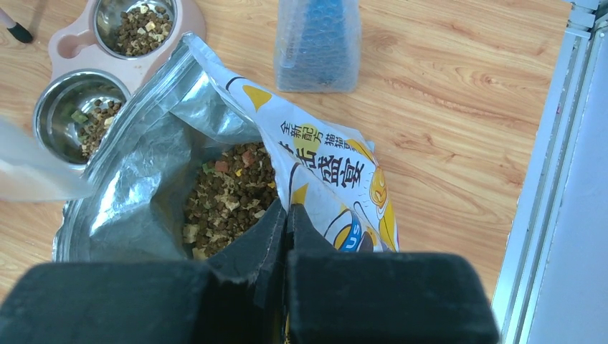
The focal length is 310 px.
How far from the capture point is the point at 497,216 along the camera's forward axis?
16.39 inches

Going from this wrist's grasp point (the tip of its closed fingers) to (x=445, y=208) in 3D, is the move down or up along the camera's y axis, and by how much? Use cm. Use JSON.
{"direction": "down", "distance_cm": 3.4}

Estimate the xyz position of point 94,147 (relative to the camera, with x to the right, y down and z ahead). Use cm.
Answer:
(-27.7, -3.0, 40.9)

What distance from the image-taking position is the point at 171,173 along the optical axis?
240mm

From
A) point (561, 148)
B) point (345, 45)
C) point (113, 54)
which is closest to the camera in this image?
point (345, 45)

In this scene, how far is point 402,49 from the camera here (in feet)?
1.48

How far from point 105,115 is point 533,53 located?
0.62 metres

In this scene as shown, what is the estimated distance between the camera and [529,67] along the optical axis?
0.44 meters

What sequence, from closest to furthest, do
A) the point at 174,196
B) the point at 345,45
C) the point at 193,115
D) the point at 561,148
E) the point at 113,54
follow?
the point at 193,115, the point at 174,196, the point at 345,45, the point at 113,54, the point at 561,148

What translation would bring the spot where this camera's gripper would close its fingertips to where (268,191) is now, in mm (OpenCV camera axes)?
(-27, 4, 167)

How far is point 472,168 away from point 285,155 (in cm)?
36.7

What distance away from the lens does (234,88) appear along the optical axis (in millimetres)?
164

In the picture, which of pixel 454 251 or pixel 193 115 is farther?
pixel 454 251

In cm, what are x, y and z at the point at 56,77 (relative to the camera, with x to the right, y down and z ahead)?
(-32.5, -12.4, 40.5)

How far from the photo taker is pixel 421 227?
0.42 m

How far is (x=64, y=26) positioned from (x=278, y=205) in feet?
1.77

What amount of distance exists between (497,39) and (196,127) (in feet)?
1.51

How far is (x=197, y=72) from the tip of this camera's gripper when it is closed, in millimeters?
105

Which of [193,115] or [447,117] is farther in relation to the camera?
[447,117]

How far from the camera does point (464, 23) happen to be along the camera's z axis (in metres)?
0.45

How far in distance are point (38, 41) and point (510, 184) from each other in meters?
0.73

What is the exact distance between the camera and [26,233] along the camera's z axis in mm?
432

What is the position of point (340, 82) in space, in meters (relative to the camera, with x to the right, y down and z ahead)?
(0.053, -0.115, 0.405)

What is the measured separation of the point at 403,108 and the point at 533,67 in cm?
20.0

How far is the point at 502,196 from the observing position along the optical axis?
1.375 ft

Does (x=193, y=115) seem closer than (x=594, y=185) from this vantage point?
Yes

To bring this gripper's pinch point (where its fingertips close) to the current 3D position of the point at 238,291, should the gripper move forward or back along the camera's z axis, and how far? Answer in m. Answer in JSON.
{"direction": "back", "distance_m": 0.104}
